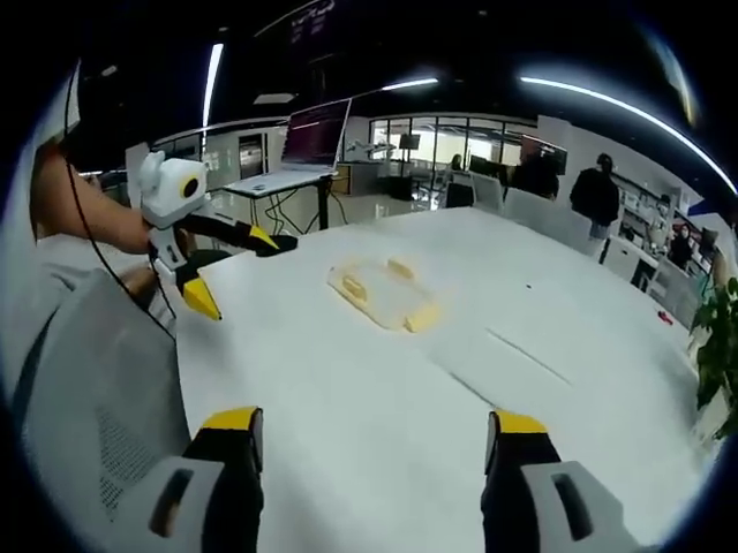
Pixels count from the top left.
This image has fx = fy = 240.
The spot at pixel (307, 335) is how far from the camera?
Answer:
roughly 29.9 cm
Check whether the distance from the camera to the spot at pixel (294, 177) is below 31 cm.
Answer:
nope
From the camera, how far is the spot at pixel (368, 376)?
Answer:
roughly 25.0 cm
Find the difference in distance from the camera, the spot at pixel (393, 157) versus the spot at pixel (467, 266).
Answer:
roughly 439.8 cm
How far away from the viewer does the spot at pixel (325, 392) sit?
Answer:
roughly 23.0 cm
